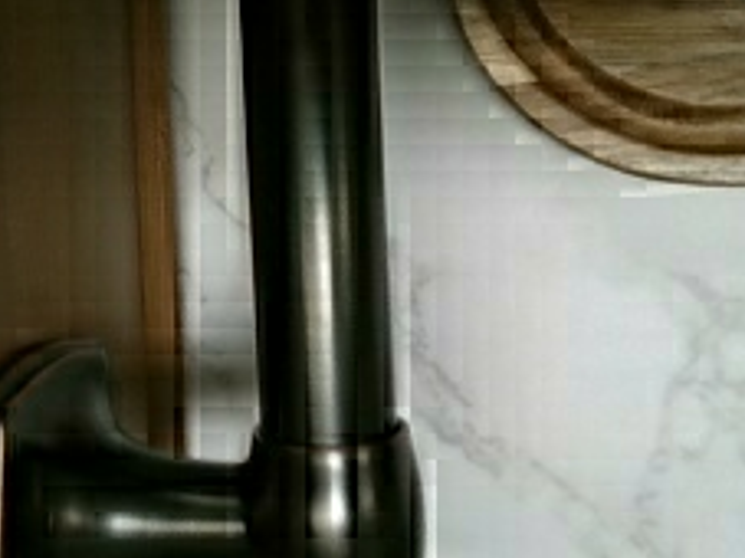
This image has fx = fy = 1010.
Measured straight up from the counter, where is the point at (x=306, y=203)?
about 0.082 m
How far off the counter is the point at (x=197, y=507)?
about 0.083 m
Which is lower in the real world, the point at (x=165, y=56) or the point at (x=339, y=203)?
the point at (x=165, y=56)
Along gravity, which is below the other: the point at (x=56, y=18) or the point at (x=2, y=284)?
the point at (x=56, y=18)
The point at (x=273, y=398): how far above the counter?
about 0.080 m
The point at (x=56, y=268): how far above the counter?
about 0.064 m
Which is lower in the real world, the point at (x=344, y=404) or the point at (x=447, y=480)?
the point at (x=447, y=480)
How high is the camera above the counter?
about 0.232 m
